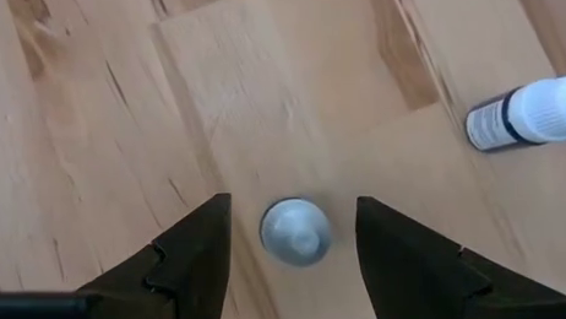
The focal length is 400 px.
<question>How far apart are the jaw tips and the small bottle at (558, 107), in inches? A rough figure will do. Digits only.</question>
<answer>3</answer>
